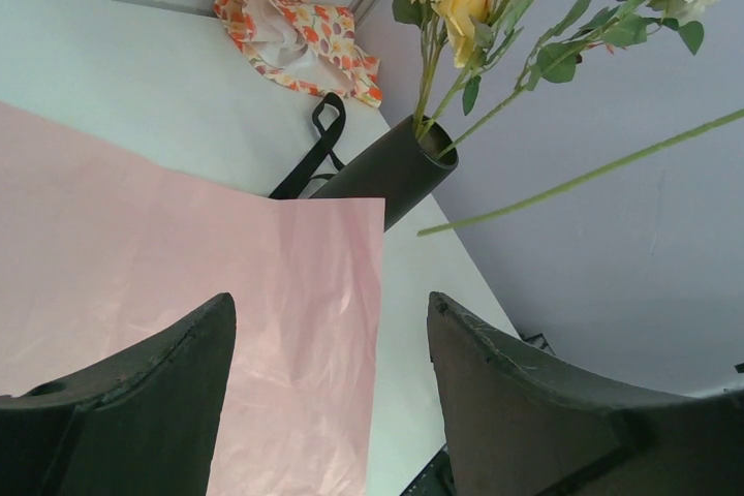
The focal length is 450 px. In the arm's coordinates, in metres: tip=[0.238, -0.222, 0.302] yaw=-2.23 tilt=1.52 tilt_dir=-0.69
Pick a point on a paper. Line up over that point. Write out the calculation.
Paper: pixel (66, 245)
Going straight down, the gripper lands at: (116, 455)
Gap right in the image ≈ -0.088 m
Gap up in the image ≈ 0.163 m
Image right, in the arm's axes = (cos(yaw), sin(yaw)) = (cos(-2.23), sin(-2.23)) = (-0.612, -0.790)
Image up, in the arm's axes = (-sin(yaw), cos(yaw)) = (0.790, -0.612)
Move = gap right × image right + gap up × image up = -0.088 × (-0.612, -0.790) + 0.163 × (0.790, -0.612) = (0.183, -0.030) m
Goal = tip + move = (0.238, -0.222) + (0.183, -0.030) = (0.421, -0.252) m
Length of the move = √(0.183² + (-0.030)²) = 0.185 m
Lined up before the move (within 0.02 m)? 0.185 ≥ 0.02, so no
